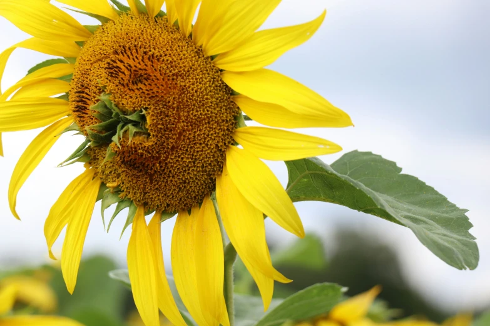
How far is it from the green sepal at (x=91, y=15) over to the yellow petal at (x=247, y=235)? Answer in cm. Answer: about 17.9 centimeters
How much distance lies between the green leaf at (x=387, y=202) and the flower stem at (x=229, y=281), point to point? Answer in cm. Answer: about 11.8 centimeters
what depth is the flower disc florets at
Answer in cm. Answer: about 46.9 centimeters
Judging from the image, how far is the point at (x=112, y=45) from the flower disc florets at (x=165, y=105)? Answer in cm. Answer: about 5.5 centimeters
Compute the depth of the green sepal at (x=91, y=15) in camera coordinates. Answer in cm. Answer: about 50.2 centimeters
